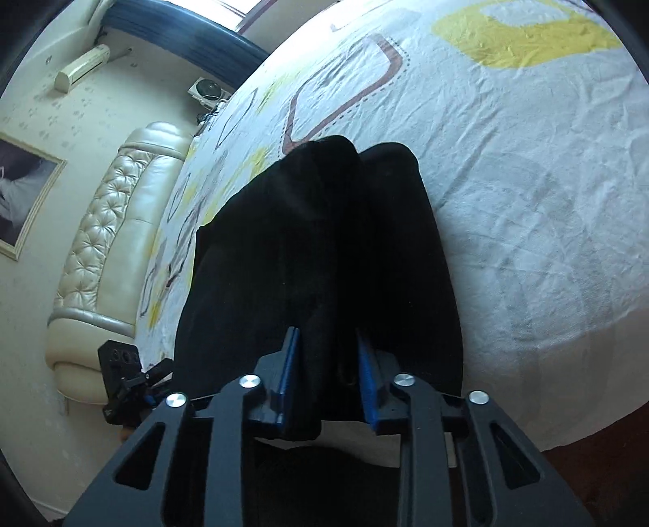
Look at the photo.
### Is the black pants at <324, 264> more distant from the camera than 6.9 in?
no

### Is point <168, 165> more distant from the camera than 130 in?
no

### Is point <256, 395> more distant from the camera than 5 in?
no

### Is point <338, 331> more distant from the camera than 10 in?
no

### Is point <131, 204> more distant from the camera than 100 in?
no

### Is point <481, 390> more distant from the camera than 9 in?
no

